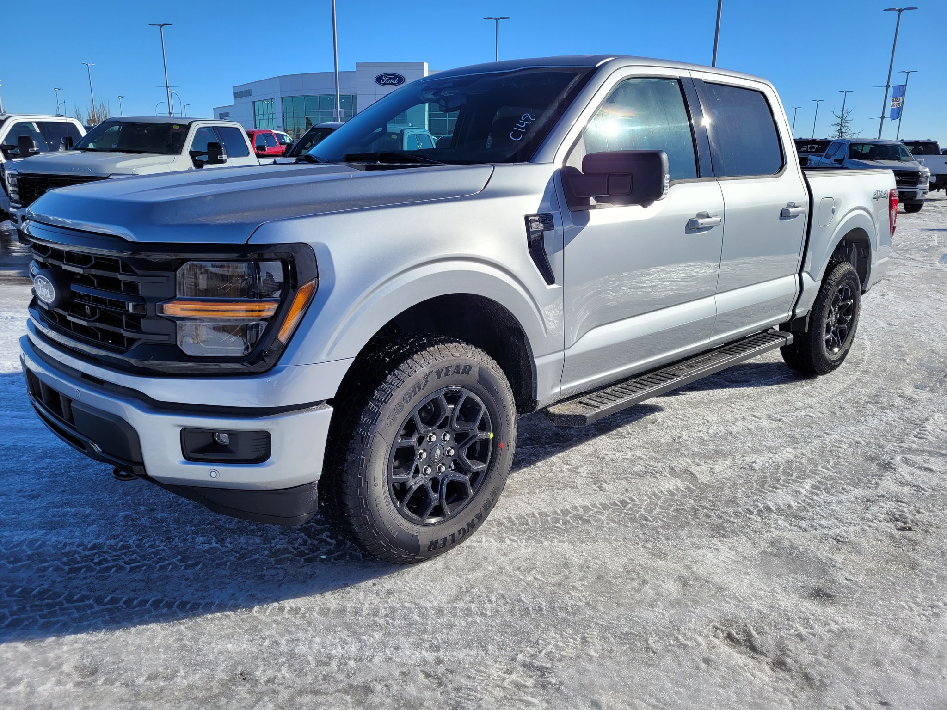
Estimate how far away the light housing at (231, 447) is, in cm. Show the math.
Edge pixels: (181, 444), (270, 447)
Actual size ≈ 26.6 cm
Size in pixels = √((270 - 181)² + (447 - 444)²) = 89 px
Focal length ≈ 710 px
Depth = focal length × actual size / size in pixels = 710 × 26.6 / 89 = 212.2 cm
